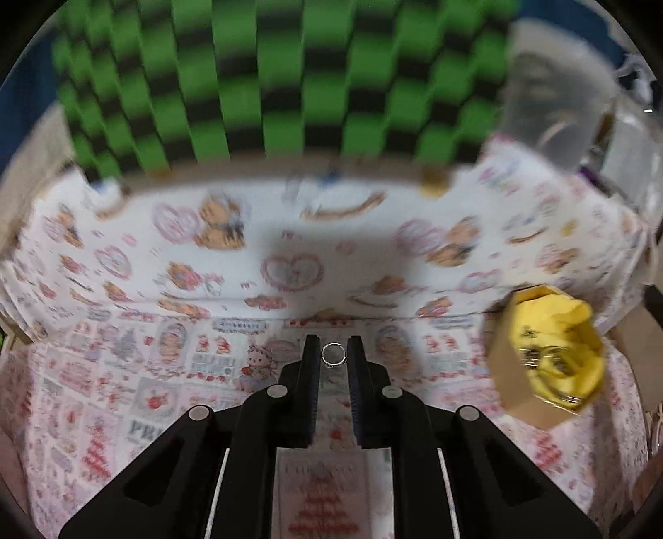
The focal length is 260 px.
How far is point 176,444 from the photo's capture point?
50 millimetres

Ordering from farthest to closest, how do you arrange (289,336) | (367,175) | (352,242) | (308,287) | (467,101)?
(289,336), (308,287), (352,242), (367,175), (467,101)

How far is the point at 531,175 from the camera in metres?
0.102

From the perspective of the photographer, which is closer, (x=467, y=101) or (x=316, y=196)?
(x=467, y=101)

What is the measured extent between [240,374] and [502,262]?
0.198m

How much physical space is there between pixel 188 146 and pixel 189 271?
3.54 inches

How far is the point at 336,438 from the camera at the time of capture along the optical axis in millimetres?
136

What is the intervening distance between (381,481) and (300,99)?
0.189 m

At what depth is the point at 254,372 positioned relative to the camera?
0.533 feet

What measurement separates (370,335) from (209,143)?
0.533 ft

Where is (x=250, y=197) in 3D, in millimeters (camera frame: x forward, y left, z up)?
(109, 36, 36)

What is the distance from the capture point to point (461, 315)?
19.8cm

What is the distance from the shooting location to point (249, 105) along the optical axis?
0.062m

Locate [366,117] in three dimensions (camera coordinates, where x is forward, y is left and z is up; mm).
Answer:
(67, -11, 49)

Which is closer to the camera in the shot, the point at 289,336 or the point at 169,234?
the point at 169,234

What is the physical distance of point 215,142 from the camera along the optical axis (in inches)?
2.75

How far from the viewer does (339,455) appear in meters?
0.128
